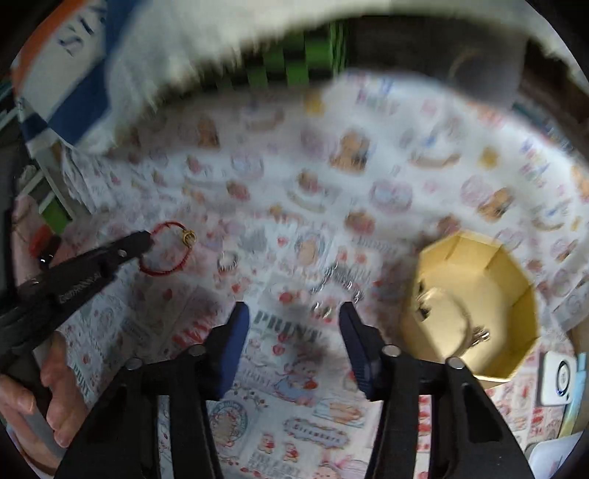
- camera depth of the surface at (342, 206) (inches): 8
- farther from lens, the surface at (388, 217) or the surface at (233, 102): surface at (388, 217)
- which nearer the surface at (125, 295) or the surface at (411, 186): surface at (411, 186)
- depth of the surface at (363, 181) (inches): 7
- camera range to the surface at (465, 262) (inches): 7
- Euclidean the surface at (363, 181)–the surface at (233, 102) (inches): 5
